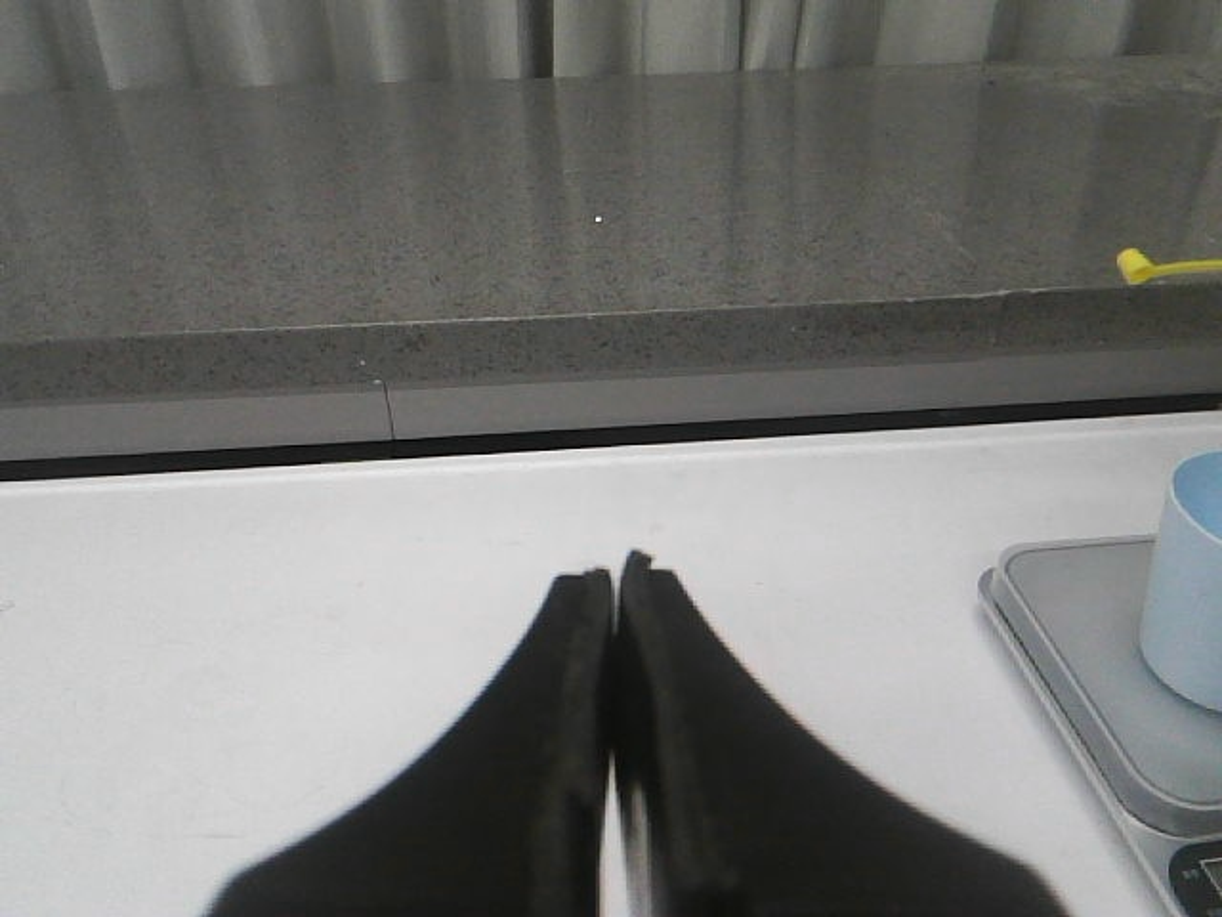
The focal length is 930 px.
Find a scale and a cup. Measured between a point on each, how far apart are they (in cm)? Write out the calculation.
Scale: pixel (1062, 600), depth ≈ 42.3 cm
Cup: pixel (1180, 619), depth ≈ 36.0 cm
Offset in the image plane ≈ 1.6 cm
Depth offset = 42.3 − 36.0 = 6.3 cm
Straight-line distance = √(offset in the image plane² + depth offset²) = √(1.6² + 6.3²) = 6.5 cm
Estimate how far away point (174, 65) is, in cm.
106.0
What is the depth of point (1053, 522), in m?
0.530
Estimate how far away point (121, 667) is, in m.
0.450
